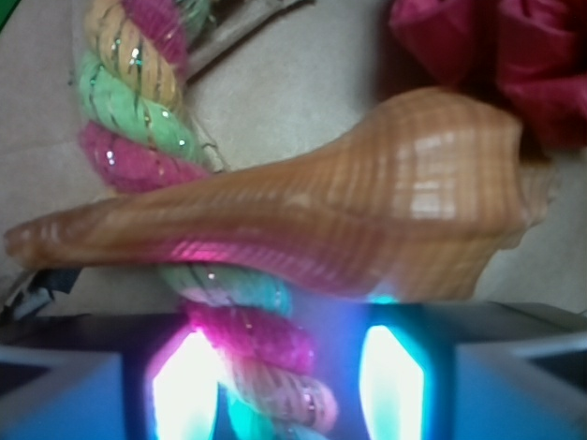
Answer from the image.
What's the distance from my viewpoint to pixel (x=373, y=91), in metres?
Seen from the camera, pixel (x=373, y=91) lies at a depth of 0.05 m.
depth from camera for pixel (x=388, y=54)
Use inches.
The z-distance from the camera to pixel (x=388, y=54) is 2 in.
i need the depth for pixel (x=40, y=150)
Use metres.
Seen from the camera, pixel (x=40, y=150) lies at a depth of 0.05 m.
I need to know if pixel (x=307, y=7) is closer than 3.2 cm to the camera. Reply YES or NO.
NO.
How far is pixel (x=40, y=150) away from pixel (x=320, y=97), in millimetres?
The estimated distance from pixel (x=320, y=97) to pixel (x=40, y=150) is 47 mm.
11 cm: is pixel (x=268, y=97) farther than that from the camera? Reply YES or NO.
NO.
